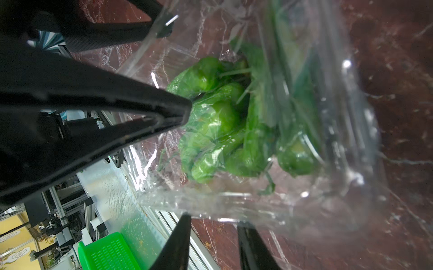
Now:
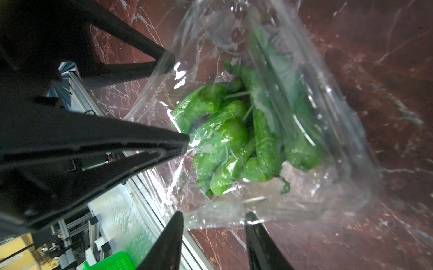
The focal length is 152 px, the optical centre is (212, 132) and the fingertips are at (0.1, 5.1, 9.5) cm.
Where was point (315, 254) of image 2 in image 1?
[315, 243]
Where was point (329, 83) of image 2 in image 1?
[353, 61]
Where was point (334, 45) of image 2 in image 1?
[365, 14]
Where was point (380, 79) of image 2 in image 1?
[416, 56]
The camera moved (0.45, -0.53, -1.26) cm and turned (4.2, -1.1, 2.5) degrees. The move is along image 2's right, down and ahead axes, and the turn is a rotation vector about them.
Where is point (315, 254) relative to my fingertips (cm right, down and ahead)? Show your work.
Same point in image 1: (315, 243)
Lens distortion: small
With the camera's turn undone = (315, 243) rotated by (-4.2, 1.1, -2.5) degrees = (331, 258)
Shift in x = 331 - 315 = 16 px
Pixels from centre = 331 - 212 = 119 px
Depth = (focal length * move right - pixels from centre * move ahead) / shift = (152 * 0.45 - 119 * (-1.26)) / 16 = (68.4 - (-149.94)) / 16 = 218.34 / 16 = 13.6 cm
Right of the camera ≈ 9.2 cm
Down from the camera ≈ 10.2 cm
From the fingertips = (right, down, depth) - fingertips = (9.2, 10.2, 13.6) - (0.1, 5.1, 9.5) = (9.1, 5.1, 4.1) cm
Is that point where the fingertips would close? no
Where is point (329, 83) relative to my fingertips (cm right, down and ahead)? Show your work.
Same point in image 1: (353, 61)
Lens distortion: small
With the camera's turn undone = (353, 61) rotated by (-4.2, 1.1, -2.5) degrees = (351, 67)
Shift in x = 351 - 329 = 22 px
Pixels from centre = 351 - 212 = 139 px
Depth = (focal length * move right - pixels from centre * move ahead) / shift = (152 * 0.45 - 139 * (-1.26)) / 22 = (68.4 - (-175.14)) / 22 = 243.54 / 22 = 11.1 cm
Right of the camera ≈ 8.6 cm
Down from the camera ≈ -3.4 cm
From the fingertips = (right, down, depth) - fingertips = (8.6, -3.4, 11.1) - (0.1, 5.1, 9.5) = (8.5, -8.5, 1.6) cm
Is that point where the fingertips would close? no
